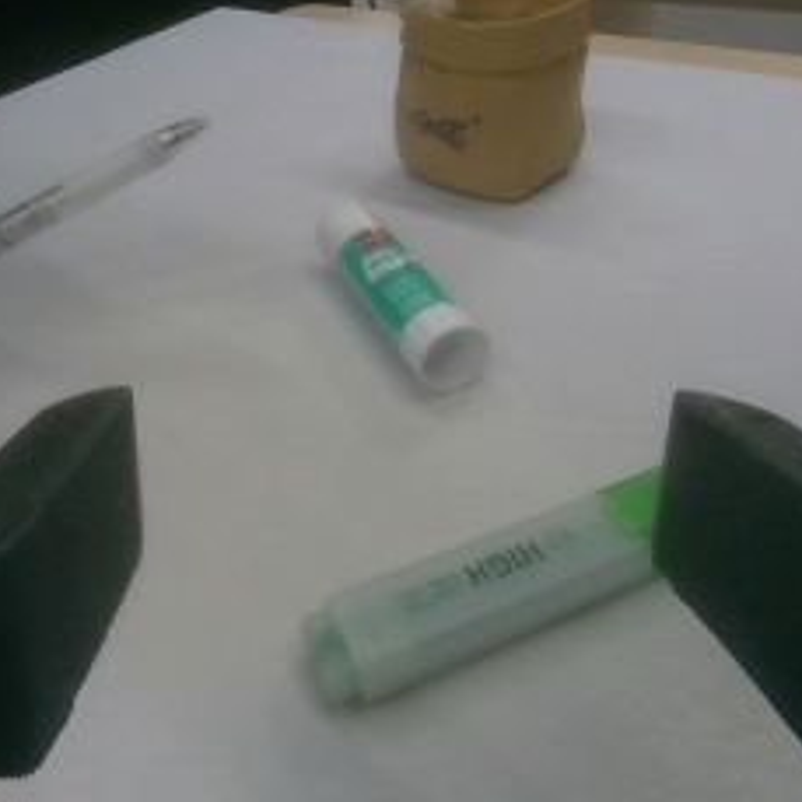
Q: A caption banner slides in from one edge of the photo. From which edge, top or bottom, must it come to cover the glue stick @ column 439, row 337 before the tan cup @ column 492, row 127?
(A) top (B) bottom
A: (B) bottom
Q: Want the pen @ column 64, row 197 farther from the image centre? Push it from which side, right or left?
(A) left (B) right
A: (B) right
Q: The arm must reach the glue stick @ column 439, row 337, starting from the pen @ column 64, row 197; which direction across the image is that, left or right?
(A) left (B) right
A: (B) right
